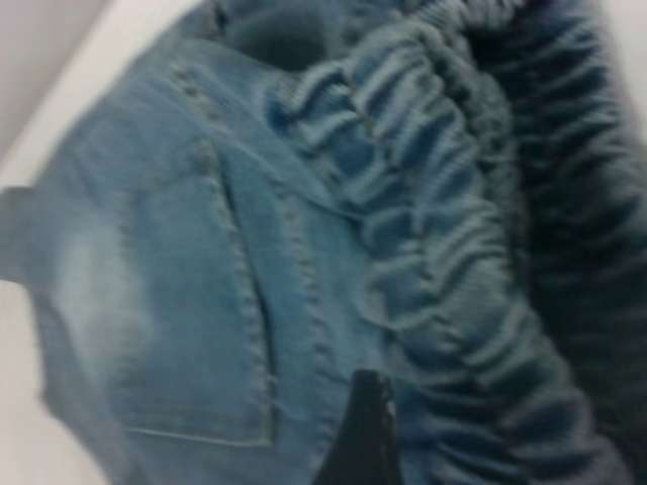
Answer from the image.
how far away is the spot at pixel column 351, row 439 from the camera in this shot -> Approx. 0.099 m.
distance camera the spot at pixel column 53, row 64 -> Approx. 0.475 m.
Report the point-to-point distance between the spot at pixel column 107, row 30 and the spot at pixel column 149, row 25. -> Approx. 0.060 m.
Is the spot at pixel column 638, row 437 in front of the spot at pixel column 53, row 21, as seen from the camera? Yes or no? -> Yes.
